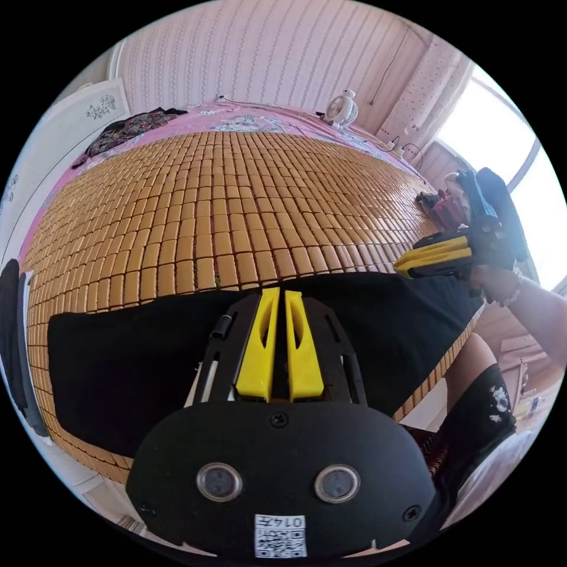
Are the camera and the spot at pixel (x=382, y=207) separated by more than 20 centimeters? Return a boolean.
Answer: true
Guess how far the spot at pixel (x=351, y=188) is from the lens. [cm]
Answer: 36.0 centimeters
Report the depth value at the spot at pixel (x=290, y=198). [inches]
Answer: 11.0 inches
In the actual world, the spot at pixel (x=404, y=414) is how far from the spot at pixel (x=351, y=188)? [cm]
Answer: 48.0 centimeters
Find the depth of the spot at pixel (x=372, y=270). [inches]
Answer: 9.7 inches
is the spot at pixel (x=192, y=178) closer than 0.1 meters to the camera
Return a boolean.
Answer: false
